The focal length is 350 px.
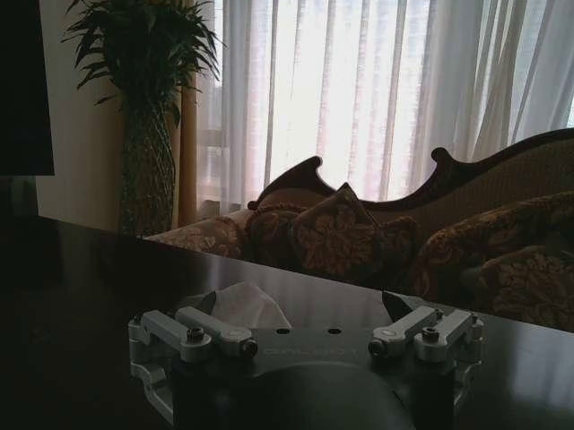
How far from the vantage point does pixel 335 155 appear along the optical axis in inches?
86.54

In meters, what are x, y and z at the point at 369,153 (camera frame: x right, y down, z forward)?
(0.530, -0.390, 2.112)

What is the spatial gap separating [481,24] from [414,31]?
1.051 feet

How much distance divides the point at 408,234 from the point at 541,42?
125.9 cm

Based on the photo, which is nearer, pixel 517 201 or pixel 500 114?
pixel 517 201

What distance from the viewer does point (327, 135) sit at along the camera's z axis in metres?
2.197

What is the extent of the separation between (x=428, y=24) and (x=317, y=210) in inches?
51.17

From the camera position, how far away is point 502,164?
4.409 ft

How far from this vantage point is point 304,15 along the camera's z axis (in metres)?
2.122

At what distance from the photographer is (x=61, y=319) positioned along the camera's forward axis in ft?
0.970

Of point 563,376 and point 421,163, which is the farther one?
point 421,163

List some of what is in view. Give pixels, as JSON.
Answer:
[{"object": "tissue", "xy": [239, 304]}]

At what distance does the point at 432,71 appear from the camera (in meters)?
1.895

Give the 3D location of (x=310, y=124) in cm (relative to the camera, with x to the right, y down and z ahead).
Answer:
(18.3, -59.3, 222.7)

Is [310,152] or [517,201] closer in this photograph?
[517,201]

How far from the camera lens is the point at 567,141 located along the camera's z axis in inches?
48.88

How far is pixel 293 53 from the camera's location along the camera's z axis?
2188 millimetres

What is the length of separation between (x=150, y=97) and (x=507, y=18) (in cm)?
184.3
